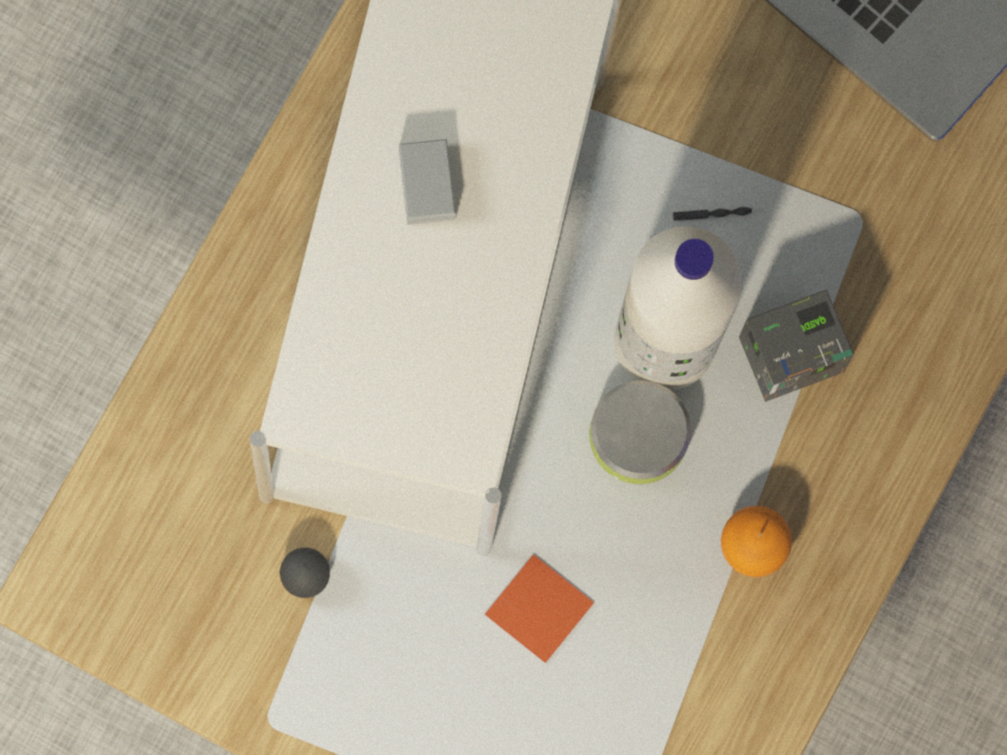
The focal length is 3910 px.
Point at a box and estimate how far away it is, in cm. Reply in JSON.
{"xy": [795, 346], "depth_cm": 328.2}
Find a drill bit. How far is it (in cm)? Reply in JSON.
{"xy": [706, 213], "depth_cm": 337.0}
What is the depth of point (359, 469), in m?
3.305
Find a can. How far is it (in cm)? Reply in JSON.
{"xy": [639, 432], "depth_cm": 330.1}
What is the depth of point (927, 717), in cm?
398.2
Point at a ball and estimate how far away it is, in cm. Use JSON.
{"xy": [305, 572], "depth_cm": 326.0}
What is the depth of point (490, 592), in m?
3.305
